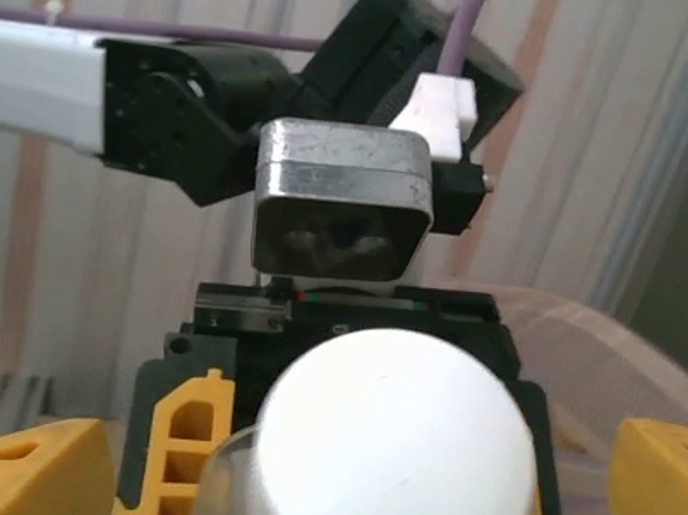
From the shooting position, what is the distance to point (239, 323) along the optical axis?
0.670 feet

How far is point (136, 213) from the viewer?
776 mm

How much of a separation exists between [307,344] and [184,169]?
0.113m

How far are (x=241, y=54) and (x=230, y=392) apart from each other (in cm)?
17.6

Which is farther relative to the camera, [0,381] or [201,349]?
[0,381]

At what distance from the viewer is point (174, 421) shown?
17.6cm

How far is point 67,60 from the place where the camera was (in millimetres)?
298

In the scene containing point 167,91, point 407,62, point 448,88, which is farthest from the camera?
point 167,91

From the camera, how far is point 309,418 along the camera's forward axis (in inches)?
3.67

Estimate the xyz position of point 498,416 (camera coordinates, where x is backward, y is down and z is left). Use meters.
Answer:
(-0.096, 0.022, -0.022)

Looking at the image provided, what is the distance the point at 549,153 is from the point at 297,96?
65.5 centimetres

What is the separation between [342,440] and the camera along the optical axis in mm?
91

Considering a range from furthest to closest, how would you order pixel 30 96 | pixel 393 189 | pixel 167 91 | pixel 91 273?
pixel 91 273 > pixel 30 96 > pixel 167 91 > pixel 393 189

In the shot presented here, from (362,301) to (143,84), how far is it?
0.459 ft

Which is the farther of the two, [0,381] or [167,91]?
[0,381]

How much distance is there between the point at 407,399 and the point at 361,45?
0.189 metres

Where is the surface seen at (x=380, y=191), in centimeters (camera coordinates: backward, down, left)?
(-15.7, -1.6, -0.8)

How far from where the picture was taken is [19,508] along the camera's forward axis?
0.242 feet

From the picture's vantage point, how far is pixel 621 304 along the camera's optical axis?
3.116 ft

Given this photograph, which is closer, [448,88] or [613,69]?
[448,88]

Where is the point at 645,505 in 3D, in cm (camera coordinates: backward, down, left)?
(-8.5, 3.1, -3.8)

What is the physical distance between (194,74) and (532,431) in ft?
0.608

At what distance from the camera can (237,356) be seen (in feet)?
0.657
